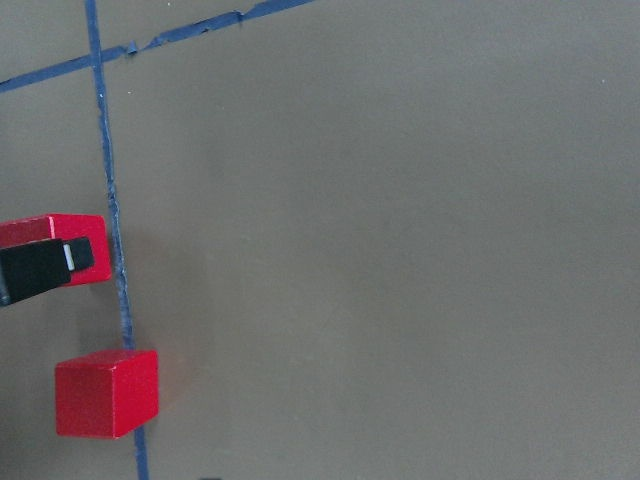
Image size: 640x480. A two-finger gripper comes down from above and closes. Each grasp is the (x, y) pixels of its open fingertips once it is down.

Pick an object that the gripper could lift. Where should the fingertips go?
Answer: [[94, 338], [127, 441]]

